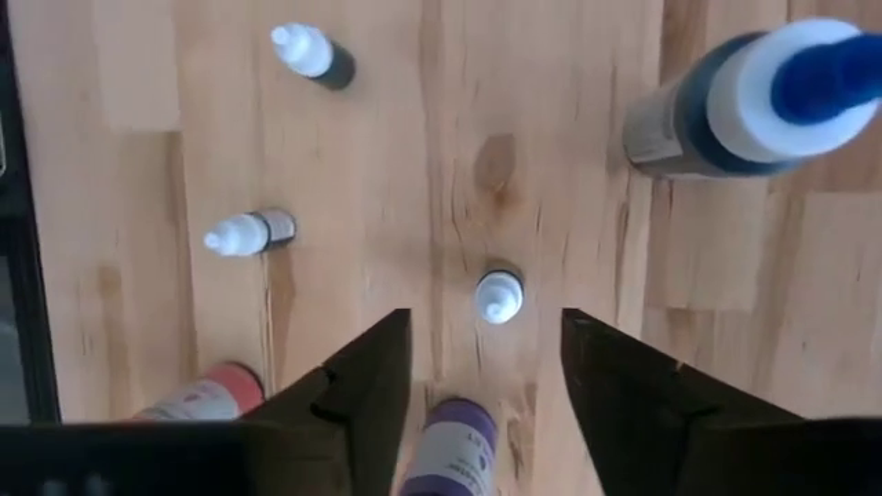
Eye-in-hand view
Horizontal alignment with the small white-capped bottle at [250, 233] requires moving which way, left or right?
left
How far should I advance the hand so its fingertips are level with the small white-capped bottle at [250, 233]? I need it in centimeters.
~7.6 centimeters
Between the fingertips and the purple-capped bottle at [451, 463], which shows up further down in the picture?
the purple-capped bottle at [451, 463]
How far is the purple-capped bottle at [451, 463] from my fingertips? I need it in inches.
~3.2 inches
